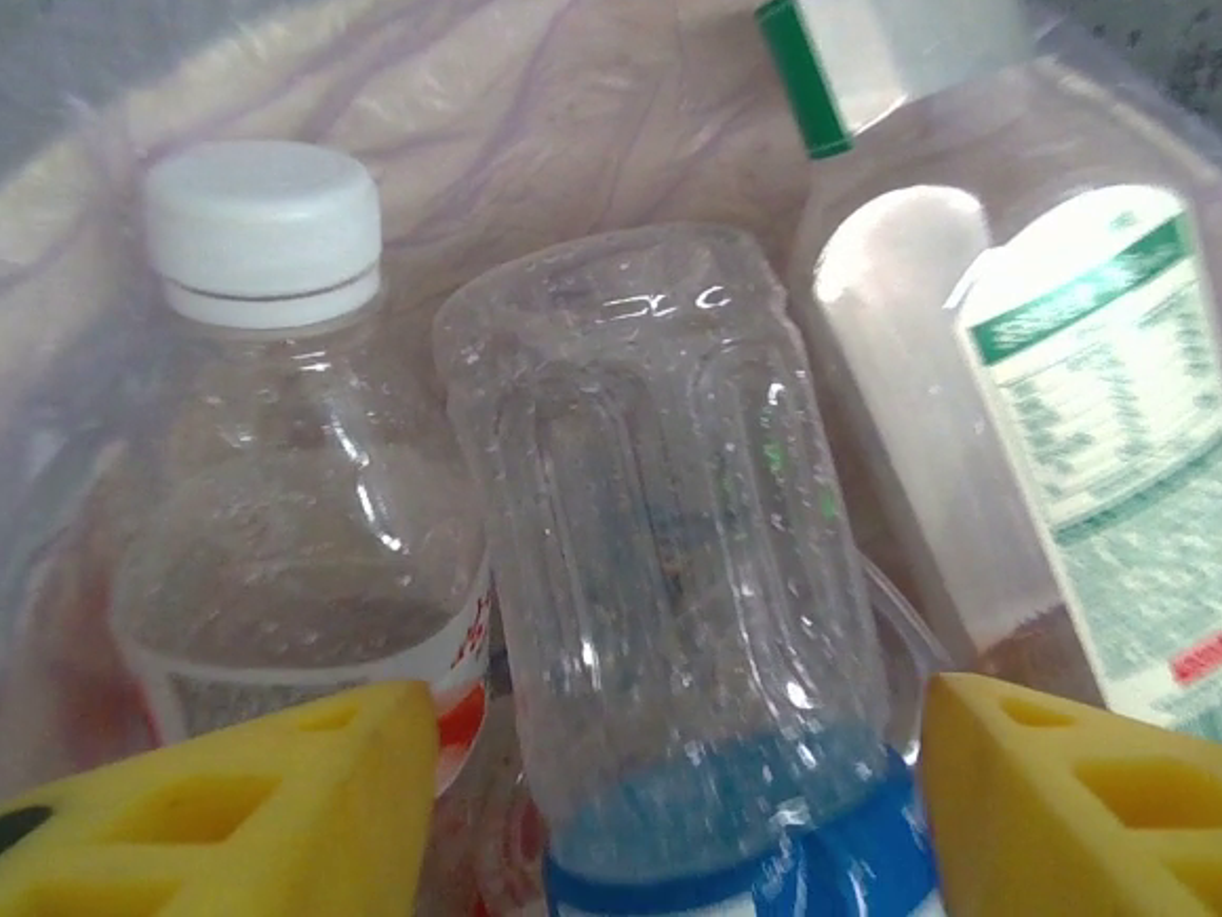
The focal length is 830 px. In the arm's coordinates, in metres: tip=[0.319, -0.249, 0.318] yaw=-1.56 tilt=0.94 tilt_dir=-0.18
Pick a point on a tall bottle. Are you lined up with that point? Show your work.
Tall bottle: at (1001, 294)
Where the gripper would land, going straight down: (616, 750)
Offset right in the image ≈ 0.051 m
Offset up in the image ≈ 0.062 m
Image right, in the arm's axes = (cos(yaw), sin(yaw)) = (cos(-1.56), sin(-1.56)) = (0.011, -1.000)
Image up, in the arm's axes = (-sin(yaw), cos(yaw)) = (1.000, 0.011)
Move = offset right × image right + offset up × image up = 0.051 × (0.011, -1.000) + 0.062 × (1.000, 0.011) = (0.063, -0.050) m
New position = tip + move = (0.319, -0.249) + (0.063, -0.050) = (0.382, -0.299) m
Length of the move = √(0.063² + (-0.050)²) = 0.080 m
Lined up (within 0.02 m)? 0.080 ≥ 0.02, so no
